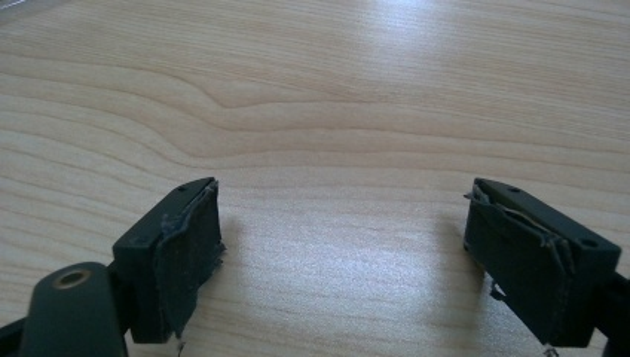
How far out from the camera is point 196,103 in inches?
5.39

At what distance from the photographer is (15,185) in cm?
11.8

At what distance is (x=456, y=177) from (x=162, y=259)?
0.333 ft

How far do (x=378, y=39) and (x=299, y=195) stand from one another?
0.090m

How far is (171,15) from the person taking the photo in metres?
0.165

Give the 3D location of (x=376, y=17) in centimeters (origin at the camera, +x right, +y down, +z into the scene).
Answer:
(3.2, -8.2, 16.3)

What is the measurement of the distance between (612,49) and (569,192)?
0.088 m

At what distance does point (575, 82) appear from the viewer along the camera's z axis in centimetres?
14.2

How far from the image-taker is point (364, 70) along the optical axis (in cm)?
14.6

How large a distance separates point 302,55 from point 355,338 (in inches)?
4.70

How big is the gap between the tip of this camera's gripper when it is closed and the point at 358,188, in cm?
0.9

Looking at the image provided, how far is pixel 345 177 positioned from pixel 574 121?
0.325 feet

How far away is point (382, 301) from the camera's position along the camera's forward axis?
0.099m

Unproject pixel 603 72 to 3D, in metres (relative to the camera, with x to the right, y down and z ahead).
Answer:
(0.131, -0.048, 0.145)

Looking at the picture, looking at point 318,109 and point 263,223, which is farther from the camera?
point 318,109

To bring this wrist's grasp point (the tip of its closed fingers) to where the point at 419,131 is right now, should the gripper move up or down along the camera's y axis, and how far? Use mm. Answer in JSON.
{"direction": "up", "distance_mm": 25}

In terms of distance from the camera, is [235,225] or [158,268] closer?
[158,268]

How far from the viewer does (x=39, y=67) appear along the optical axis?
0.484 ft

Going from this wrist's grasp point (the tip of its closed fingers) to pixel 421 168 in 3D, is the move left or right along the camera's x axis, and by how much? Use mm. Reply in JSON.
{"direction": "right", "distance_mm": 31}

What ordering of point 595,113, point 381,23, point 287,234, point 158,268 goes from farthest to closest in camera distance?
1. point 381,23
2. point 595,113
3. point 287,234
4. point 158,268

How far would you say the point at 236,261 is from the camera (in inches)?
4.14

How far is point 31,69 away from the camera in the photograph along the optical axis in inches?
5.79

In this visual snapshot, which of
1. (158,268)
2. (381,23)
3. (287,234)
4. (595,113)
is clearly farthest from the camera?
(381,23)

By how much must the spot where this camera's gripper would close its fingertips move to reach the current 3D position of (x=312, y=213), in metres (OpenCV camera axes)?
(-0.009, 0.006, 0.001)

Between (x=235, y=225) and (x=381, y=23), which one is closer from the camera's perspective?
(x=235, y=225)

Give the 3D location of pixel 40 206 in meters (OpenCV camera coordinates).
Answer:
(-0.098, 0.010, 0.115)

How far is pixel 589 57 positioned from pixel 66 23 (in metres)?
0.255
